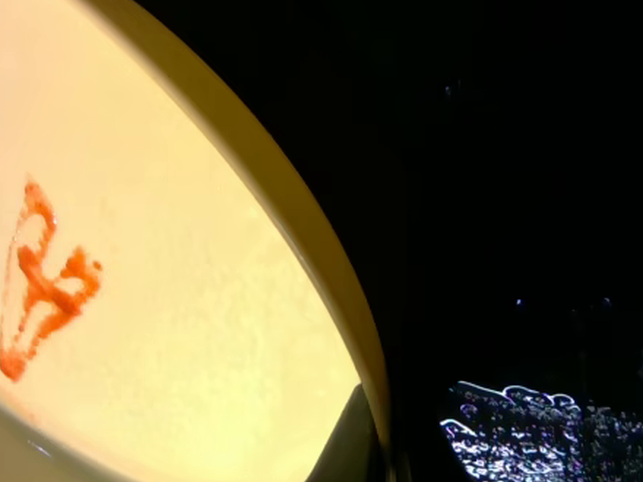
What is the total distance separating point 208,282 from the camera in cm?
11.0

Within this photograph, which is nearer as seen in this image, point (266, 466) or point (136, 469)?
point (266, 466)

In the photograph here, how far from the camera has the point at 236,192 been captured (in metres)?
0.10

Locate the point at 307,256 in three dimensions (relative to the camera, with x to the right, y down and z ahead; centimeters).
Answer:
(-0.2, 0.3, 8.3)

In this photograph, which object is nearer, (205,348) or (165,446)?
(205,348)

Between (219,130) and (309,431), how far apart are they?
7.5 cm

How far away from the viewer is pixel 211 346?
11.9 cm

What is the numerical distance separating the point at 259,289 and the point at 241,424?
4.5 cm

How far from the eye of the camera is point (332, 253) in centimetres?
8.4

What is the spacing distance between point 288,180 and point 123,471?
0.14 m

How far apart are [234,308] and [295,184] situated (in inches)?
1.56

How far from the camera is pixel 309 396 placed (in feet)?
0.36

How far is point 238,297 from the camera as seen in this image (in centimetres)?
10.7

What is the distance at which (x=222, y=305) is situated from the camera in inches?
4.37

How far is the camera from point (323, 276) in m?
0.08

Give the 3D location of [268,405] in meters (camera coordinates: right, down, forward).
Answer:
(-0.013, 0.041, 0.119)

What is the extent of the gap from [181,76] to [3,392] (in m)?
0.15

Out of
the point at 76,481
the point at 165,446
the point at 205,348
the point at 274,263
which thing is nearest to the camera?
the point at 274,263

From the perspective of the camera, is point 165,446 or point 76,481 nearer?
point 165,446

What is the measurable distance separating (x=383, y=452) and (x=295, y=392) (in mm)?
40

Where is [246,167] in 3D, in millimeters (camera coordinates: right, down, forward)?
(-12, -13, 83)

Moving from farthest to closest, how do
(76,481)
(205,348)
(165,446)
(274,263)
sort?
1. (76,481)
2. (165,446)
3. (205,348)
4. (274,263)

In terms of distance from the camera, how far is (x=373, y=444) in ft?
0.24
